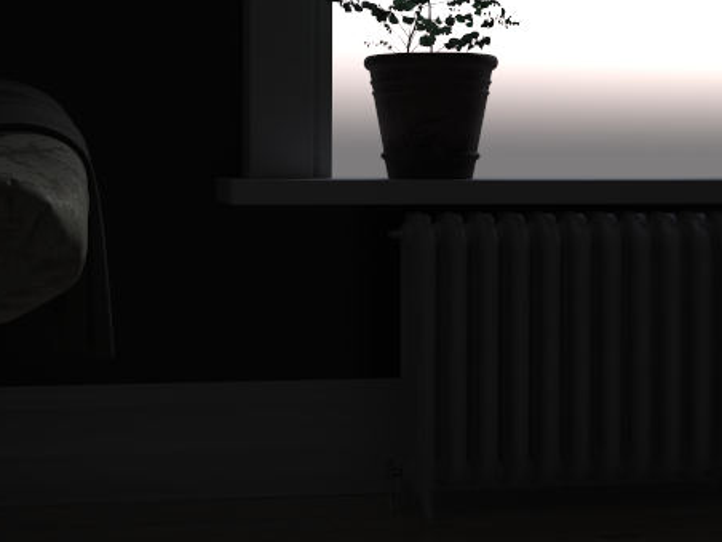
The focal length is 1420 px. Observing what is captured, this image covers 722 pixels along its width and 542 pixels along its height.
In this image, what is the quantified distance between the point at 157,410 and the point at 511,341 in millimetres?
1011

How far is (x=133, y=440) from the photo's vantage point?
4.01 meters

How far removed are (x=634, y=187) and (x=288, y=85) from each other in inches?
39.6

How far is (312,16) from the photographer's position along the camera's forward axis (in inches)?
154

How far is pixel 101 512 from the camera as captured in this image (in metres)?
3.88

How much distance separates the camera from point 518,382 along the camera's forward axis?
3884 mm

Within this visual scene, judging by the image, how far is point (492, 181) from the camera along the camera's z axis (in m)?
3.91

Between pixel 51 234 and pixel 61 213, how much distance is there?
43 millimetres

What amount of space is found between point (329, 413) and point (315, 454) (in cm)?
13

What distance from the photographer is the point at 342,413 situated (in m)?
4.15

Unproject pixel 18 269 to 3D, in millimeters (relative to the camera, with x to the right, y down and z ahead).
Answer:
(-557, -2, 2277)

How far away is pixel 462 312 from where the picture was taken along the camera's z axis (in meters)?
3.82

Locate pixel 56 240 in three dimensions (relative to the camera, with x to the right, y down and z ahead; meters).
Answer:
(-0.49, -0.05, 2.28)

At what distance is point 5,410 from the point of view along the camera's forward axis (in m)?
3.92

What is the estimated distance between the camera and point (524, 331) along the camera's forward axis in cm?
387

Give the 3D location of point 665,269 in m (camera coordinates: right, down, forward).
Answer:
(0.83, -0.01, 3.98)

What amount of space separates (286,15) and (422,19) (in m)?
0.41
